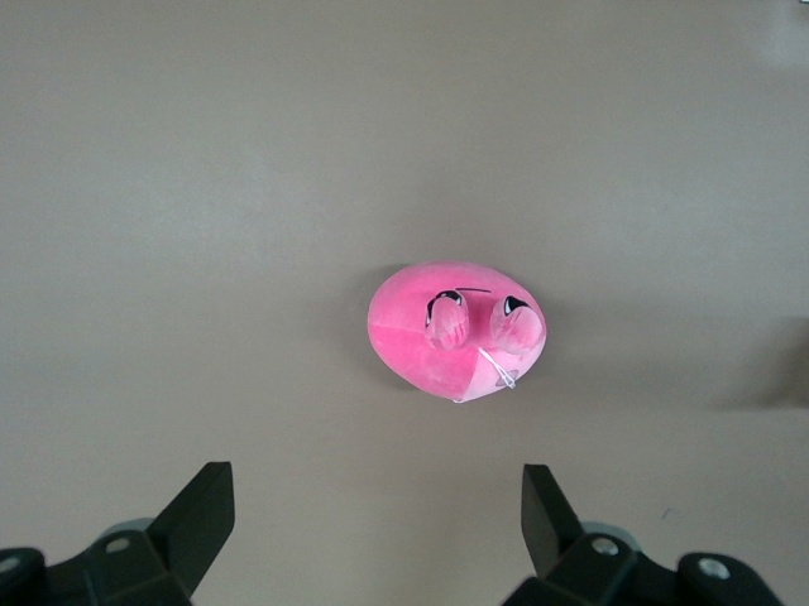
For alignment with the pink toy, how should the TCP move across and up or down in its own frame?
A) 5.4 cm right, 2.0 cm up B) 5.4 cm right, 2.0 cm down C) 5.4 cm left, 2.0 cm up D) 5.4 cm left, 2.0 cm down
A)
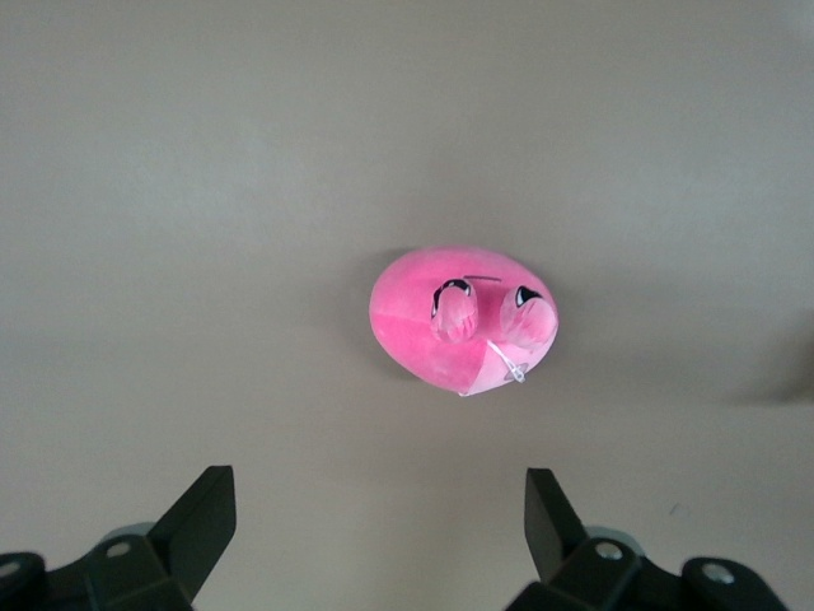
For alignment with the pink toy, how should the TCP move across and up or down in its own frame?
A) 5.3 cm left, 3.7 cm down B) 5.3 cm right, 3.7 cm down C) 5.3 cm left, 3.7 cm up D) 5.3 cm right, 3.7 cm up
D)
